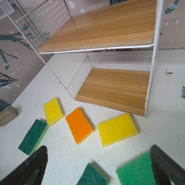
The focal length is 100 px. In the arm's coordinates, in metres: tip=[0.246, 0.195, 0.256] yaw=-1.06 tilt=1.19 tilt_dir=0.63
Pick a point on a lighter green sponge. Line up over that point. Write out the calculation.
Lighter green sponge: pixel (135, 169)
Where the gripper would land: (123, 172)
Gap right in the image ≈ 0.030 m
Gap up in the image ≈ 0.004 m
Image right, in the arm's axes = (cos(yaw), sin(yaw)) = (cos(-1.06), sin(-1.06)) = (0.489, -0.872)
Image up, in the arm's axes = (-sin(yaw), cos(yaw)) = (0.872, 0.489)
Move = gap right * image right + gap up * image up = 0.030 * (0.489, -0.872) + 0.004 * (0.872, 0.489) = (0.018, -0.024) m
New position = tip + move = (0.246, 0.195) + (0.018, -0.024) = (0.264, 0.171) m
Length of the move = sqrt(0.018^2 + (-0.024)^2) = 0.030 m
Lined up already (within 0.02 m)? 0.030 >= 0.02, so no
